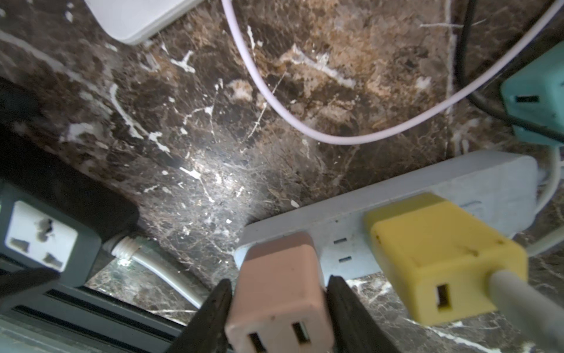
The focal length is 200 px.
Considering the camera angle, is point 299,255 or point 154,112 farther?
point 154,112

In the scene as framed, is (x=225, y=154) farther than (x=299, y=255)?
Yes

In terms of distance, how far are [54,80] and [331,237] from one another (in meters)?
0.188

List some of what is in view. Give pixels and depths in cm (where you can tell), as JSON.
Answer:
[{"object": "yellow plastic plug block", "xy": [442, 259], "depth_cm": 7.1}, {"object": "dark brown marble tabletop", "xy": [213, 122], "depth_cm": 12.5}, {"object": "teal plug block", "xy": [536, 101]}, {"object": "pink square plastic charger block", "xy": [274, 265], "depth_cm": 9.5}, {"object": "long white plastic power strip", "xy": [345, 226], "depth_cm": 11.4}]

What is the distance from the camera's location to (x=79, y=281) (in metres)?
0.123

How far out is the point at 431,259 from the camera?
7.3 centimetres

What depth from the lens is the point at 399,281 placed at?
7.9cm

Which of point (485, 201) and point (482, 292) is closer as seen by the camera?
point (482, 292)

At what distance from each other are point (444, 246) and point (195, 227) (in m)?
0.145

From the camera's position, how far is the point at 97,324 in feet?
0.569

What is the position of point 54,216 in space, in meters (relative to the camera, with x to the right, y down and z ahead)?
(-0.128, 0.021, 0.111)

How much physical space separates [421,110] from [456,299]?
9.8 cm

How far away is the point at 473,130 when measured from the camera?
126 mm

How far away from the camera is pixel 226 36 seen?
0.367 feet

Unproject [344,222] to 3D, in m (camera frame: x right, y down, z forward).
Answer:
(0.037, 0.025, 0.114)

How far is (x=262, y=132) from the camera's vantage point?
0.127 m

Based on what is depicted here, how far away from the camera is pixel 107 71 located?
0.384 ft

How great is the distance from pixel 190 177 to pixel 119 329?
0.154 meters
